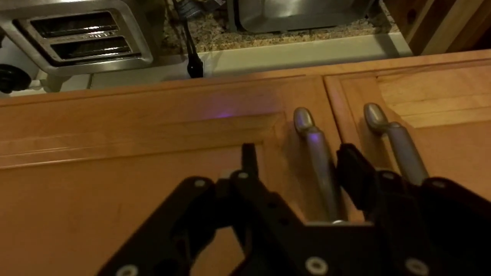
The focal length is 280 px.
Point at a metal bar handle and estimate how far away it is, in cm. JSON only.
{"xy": [323, 166], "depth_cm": 17.9}
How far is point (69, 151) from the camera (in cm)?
21.9
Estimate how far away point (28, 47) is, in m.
0.558
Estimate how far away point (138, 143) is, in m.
0.219
